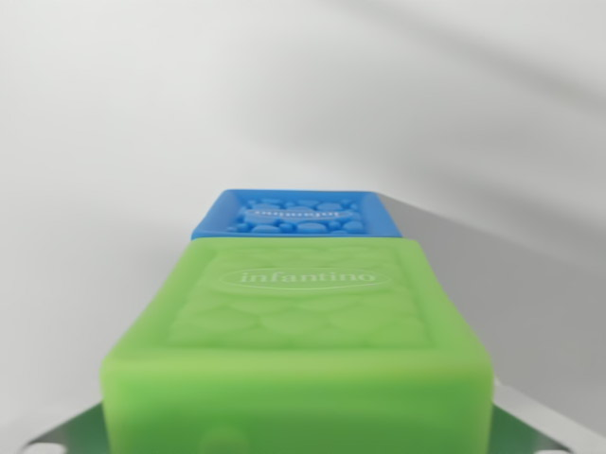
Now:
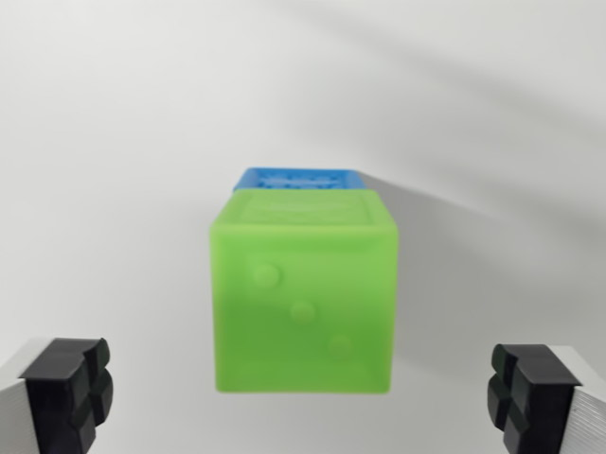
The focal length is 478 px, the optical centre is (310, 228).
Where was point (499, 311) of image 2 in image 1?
[569, 382]
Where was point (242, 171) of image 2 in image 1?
[216, 197]
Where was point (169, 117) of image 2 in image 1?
[111, 120]
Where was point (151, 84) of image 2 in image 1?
[82, 73]
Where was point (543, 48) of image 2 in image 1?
out of view
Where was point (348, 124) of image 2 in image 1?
[366, 129]
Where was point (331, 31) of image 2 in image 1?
out of view
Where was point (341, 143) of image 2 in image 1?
[355, 155]
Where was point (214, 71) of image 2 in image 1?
[173, 53]
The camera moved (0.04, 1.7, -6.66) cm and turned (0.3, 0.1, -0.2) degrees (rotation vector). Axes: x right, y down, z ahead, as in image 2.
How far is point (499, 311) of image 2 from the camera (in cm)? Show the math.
In image 1: (569, 382)
Lens distortion: small
With the camera's turn undone = (569, 382) rotated by (-0.3, -0.1, 0.2) degrees = (568, 386)
Shift in y = 386 - 311 = 75 px
Pixels from centre = 386 - 228 = 158 px
Depth = (focal length * move down - pixels from centre * move ahead) / shift = (478 * 1.7 - 158 * (-6.66)) / 75 = (812.6 - (-1052.28)) / 75 = 1864.88 / 75 = 24.9 cm
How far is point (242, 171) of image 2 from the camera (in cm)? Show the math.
In image 1: (216, 197)
Lens distortion: small
With the camera's turn undone = (216, 197) rotated by (-0.3, -0.1, 0.2) degrees = (215, 199)
Shift in y = 199 - 171 = 28 px
Pixels from centre = 199 - 228 = -29 px
Depth = (focal length * move down - pixels from centre * move ahead) / shift = (478 * 1.7 - (-29) * (-6.66)) / 28 = (812.6 - 193.14) / 28 = 619.46 / 28 = 22.1 cm
